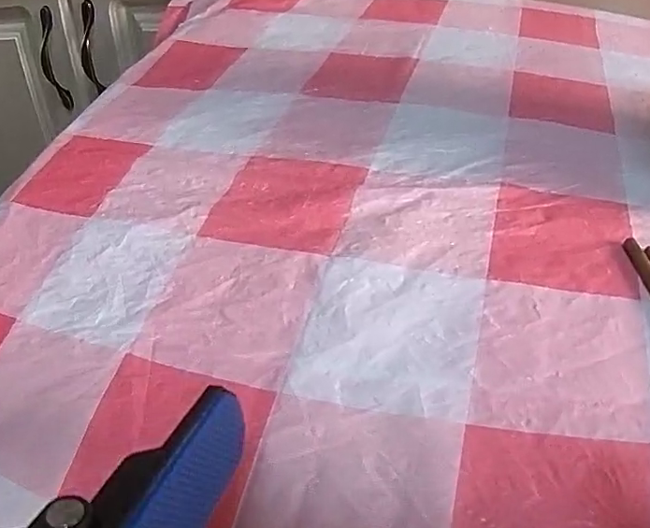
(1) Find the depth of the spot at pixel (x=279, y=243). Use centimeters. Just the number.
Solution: 21.7
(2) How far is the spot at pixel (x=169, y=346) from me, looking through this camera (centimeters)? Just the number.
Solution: 18.7
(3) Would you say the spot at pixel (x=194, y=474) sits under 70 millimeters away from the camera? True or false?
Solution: False
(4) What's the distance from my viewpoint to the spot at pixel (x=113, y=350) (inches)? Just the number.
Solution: 7.4
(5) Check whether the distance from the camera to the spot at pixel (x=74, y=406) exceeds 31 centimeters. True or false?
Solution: False
